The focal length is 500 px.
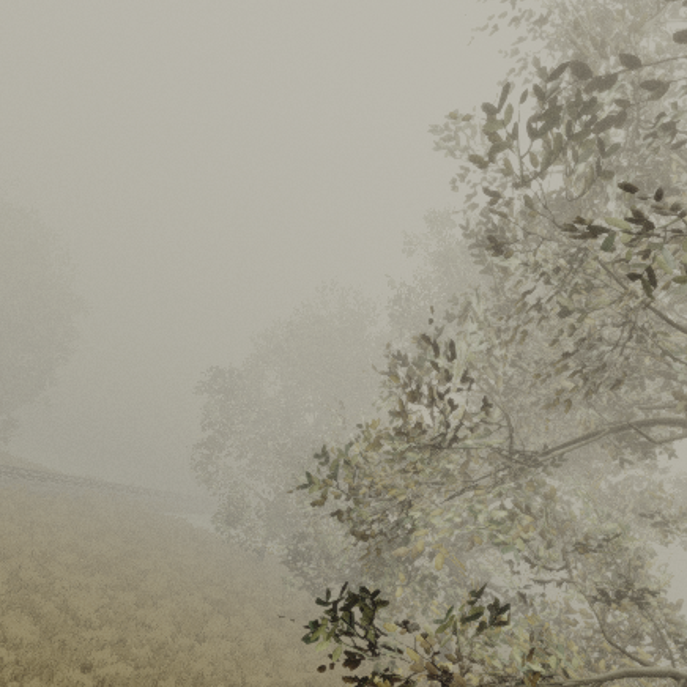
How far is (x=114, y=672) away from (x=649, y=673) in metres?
9.23

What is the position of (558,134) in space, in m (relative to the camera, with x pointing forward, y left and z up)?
(4.43, -1.93, 1.83)

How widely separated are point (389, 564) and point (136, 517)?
23864 mm

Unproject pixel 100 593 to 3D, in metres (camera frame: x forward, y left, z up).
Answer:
(14.46, 6.71, -7.07)

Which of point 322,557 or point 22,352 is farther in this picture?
point 22,352

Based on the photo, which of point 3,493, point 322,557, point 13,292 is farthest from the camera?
point 13,292

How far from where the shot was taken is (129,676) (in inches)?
375

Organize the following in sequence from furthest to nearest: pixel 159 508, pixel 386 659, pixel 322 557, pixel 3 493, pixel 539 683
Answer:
pixel 159 508 > pixel 3 493 > pixel 322 557 > pixel 386 659 > pixel 539 683

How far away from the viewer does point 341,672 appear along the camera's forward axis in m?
14.2

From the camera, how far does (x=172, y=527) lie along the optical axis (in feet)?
106

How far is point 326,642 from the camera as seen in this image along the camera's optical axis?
5017mm

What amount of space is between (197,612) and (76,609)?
11.3 ft

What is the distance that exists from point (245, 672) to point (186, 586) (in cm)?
728

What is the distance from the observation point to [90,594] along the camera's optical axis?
14489 millimetres

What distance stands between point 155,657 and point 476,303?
36.1 feet

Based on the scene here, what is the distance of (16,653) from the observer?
9.62 metres

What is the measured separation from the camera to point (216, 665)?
38.9 feet

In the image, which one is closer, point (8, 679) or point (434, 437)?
point (434, 437)

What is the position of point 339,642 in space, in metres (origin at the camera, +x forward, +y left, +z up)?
(5.08, 0.02, -3.14)

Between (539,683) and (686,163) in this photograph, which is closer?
(539,683)
